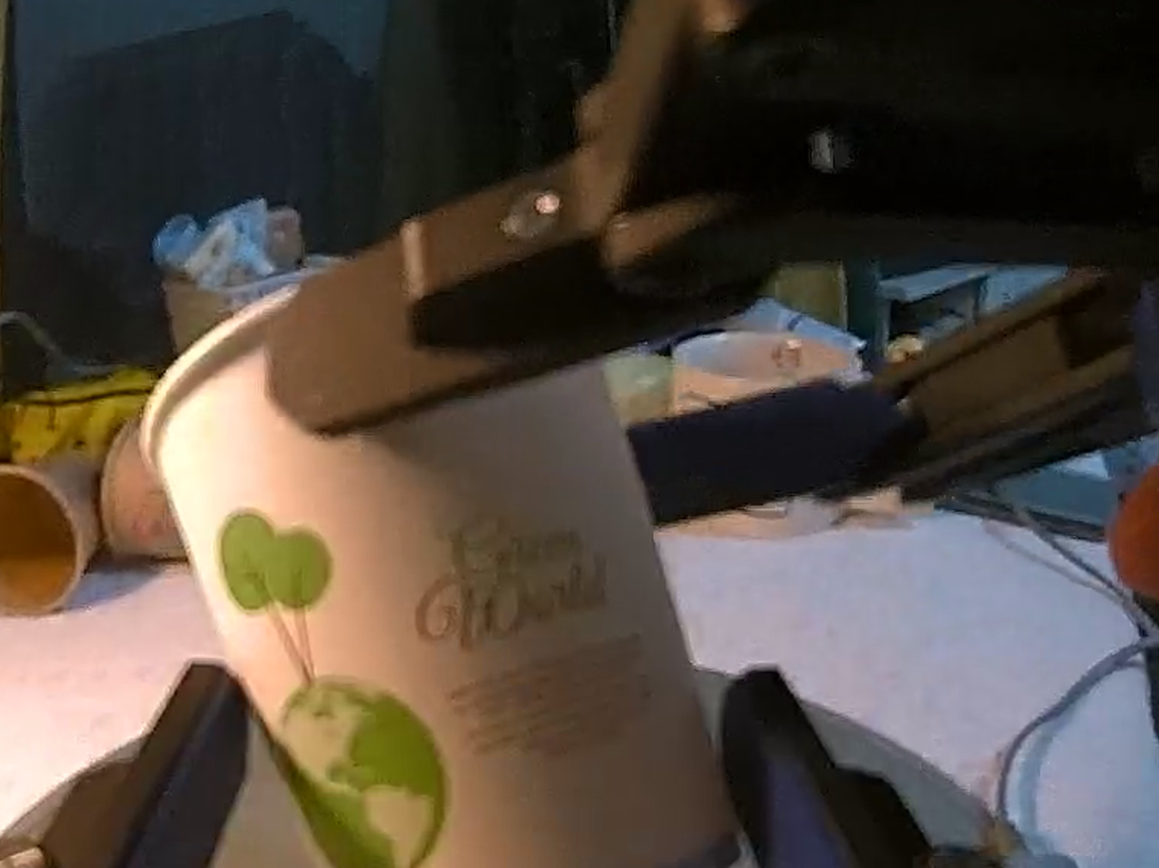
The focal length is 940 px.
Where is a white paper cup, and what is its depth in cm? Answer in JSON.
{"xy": [445, 611], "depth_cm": 9.8}
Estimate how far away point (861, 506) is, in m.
0.45
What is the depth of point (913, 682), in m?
0.32
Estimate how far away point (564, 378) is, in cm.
11.2
